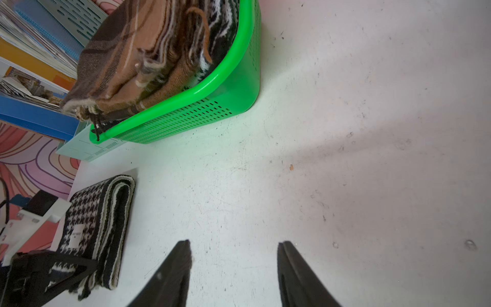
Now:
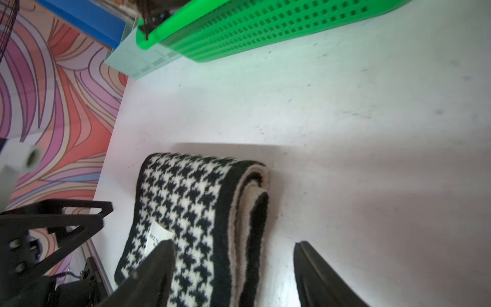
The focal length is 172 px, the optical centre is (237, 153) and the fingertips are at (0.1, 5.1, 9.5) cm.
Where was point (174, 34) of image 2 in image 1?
[121, 132]
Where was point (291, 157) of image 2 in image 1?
[211, 203]
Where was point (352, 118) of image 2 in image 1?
[238, 171]
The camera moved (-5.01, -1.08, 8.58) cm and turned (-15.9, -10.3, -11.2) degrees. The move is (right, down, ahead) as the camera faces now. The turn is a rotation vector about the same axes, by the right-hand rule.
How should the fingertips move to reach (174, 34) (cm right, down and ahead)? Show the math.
In image 1: (121, 132)
Lens distortion: small, but non-square pixels can throw off triangulation
Depth ~ 21.3 cm
Right of the camera ~ -7.9 cm
Down from the camera ~ -13.8 cm
From the fingertips = (right, down, depth) - fingertips = (-7.9, -13.8, 21.3) - (0.1, 5.1, 9.5) = (-8.0, -18.9, 11.8) cm
Between the fingers? no
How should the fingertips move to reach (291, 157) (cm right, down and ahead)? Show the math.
In image 1: (211, 203)
Lens distortion: small
Corrected for the turn = (211, 203) rotated by (15.9, 10.3, 11.2) degrees = (238, 151)
Parallax in x = 238 - 291 = -53 px
Pixels from centre = 238 - 237 = 1 px
Depth = (focal length * move right - pixels from centre * move ahead) / parallax = (172 * (-5.01) - 1 * 8.58) / (-53) = (-861.72 - 8.58) / (-53) = -870.3 / (-53) = 16.4 cm
Right of the camera = (x - centre x) * depth / focal length = (291 - 237) * 16.4 / 172 = 5.1 cm
Down from the camera = (y - centre y) * depth / focal length = (157 - 153) * 16.4 / 172 = 0.4 cm
From the fingertips = (right, down, depth) - fingertips = (5.1, 0.4, 16.4) - (0.1, 5.1, 9.5) = (5.0, -4.7, 6.9) cm
Between the fingers? no
